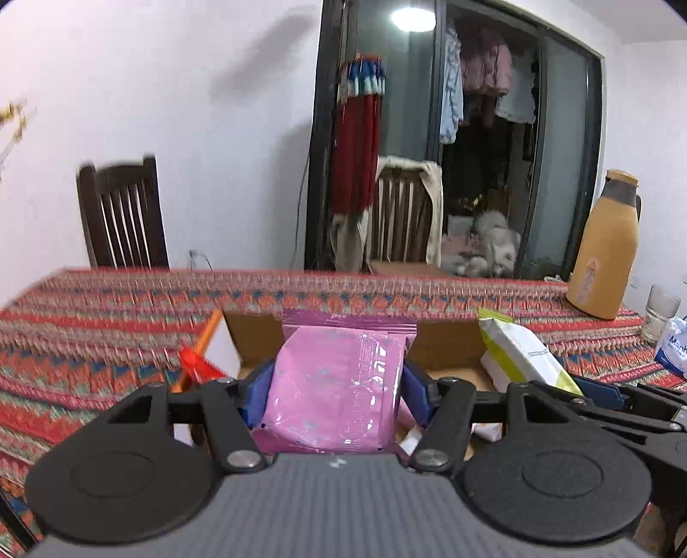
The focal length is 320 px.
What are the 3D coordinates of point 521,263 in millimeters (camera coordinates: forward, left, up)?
(2326, -1483, 186)

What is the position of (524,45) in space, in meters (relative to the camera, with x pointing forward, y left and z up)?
(1.864, -1.633, 2.125)

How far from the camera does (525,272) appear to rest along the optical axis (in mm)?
2343

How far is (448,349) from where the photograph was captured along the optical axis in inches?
14.03

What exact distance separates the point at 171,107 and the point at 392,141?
4.365 feet

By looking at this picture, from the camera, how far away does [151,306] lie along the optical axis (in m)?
0.446

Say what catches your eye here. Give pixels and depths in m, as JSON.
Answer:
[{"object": "open cardboard box", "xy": [253, 339], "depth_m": 0.333}, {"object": "pink snack packet", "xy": [339, 386], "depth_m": 0.128}]

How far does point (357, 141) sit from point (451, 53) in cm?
157.6

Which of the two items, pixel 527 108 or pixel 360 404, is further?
pixel 527 108

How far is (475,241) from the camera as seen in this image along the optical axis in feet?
11.592

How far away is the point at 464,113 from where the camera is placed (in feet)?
8.895

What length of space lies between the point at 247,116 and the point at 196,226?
26.56 inches

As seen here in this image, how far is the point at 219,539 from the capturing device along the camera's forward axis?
3.6cm

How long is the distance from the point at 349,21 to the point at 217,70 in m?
0.854

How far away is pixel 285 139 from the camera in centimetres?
165.5

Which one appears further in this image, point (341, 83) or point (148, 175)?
point (341, 83)

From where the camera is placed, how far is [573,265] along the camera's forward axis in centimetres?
224.1

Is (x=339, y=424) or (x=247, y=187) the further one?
(x=247, y=187)
